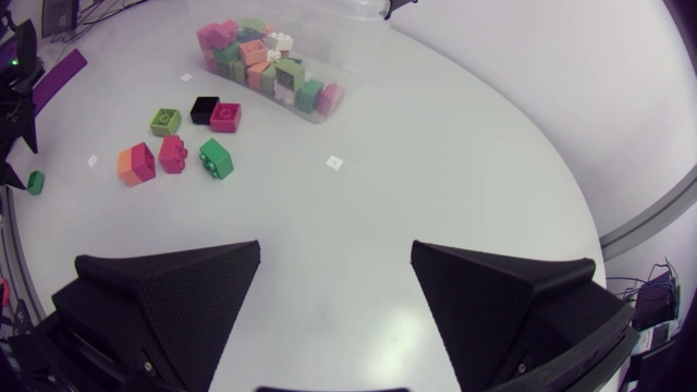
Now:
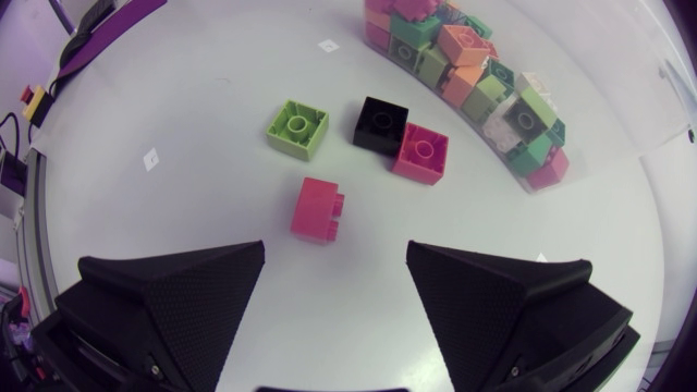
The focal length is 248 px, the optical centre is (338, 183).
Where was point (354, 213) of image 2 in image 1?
[194, 155]
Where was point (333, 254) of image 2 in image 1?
[184, 176]
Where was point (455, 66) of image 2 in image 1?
[249, 66]
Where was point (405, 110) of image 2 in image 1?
[216, 98]
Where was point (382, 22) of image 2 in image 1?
[210, 54]
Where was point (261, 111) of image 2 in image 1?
[150, 120]
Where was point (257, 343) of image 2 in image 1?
[148, 237]
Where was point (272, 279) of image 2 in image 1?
[155, 197]
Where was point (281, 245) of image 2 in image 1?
[159, 179]
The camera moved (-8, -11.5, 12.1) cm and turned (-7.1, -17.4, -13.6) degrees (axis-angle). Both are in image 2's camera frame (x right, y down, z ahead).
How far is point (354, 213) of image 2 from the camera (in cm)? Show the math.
Same point in image 1: (194, 155)
Lens distortion: too large to triangulate
Depth ≈ 16.2 cm
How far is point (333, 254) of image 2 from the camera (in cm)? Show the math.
Same point in image 1: (184, 176)
Lens distortion: too large to triangulate
Depth ≈ 15.2 cm
